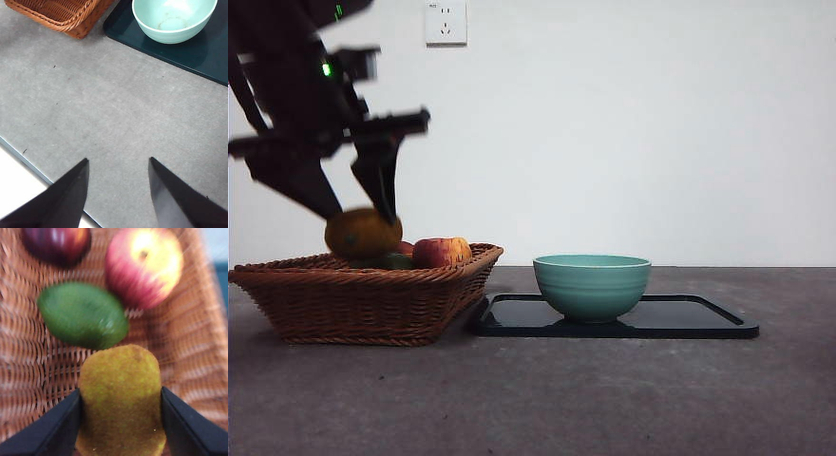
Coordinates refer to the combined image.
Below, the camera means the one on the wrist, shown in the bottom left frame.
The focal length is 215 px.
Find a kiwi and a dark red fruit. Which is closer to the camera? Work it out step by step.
Kiwi: at (120, 399), depth ≈ 10.7 cm
Dark red fruit: at (56, 242), depth ≈ 19.7 cm
Depths: 10.7 < 19.7
Answer: kiwi
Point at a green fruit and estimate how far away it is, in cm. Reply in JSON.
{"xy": [83, 314], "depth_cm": 17.7}
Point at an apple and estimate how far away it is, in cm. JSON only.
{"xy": [144, 265], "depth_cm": 18.0}
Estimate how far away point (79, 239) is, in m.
0.204
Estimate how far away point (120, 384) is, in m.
0.109
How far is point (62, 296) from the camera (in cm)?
18.3
